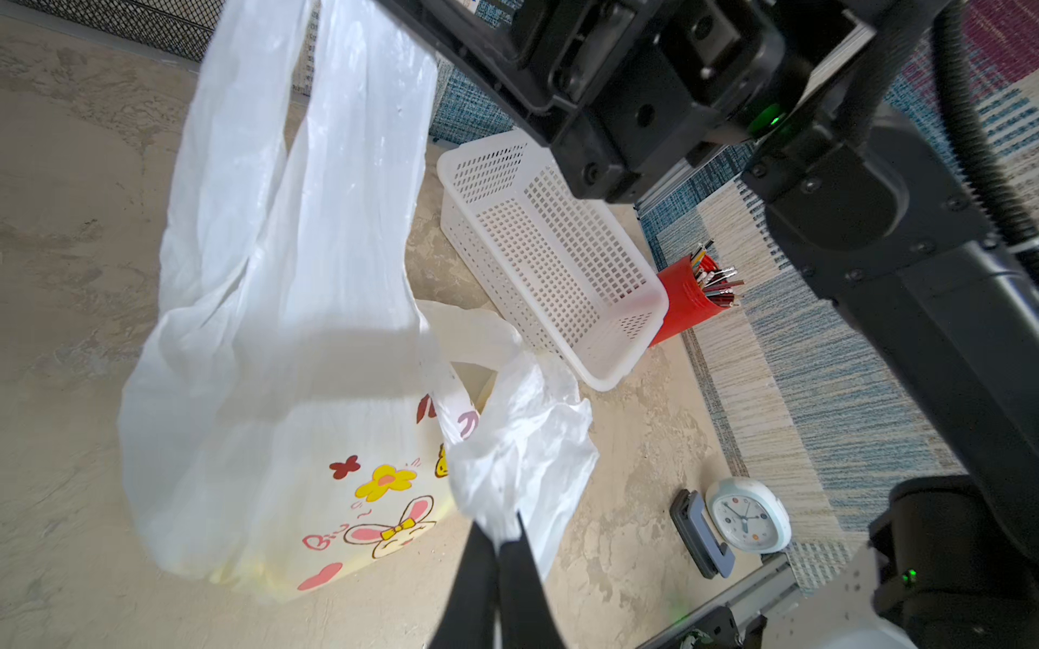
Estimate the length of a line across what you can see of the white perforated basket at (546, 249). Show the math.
Actual span ≈ 35.7 cm
Opposite edges: (469, 143), (632, 367)
Span in the image = √((632 - 469)² + (367 - 143)²) = 277 px
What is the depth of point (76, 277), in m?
0.320
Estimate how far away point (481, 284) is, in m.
0.543
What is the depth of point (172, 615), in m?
0.270
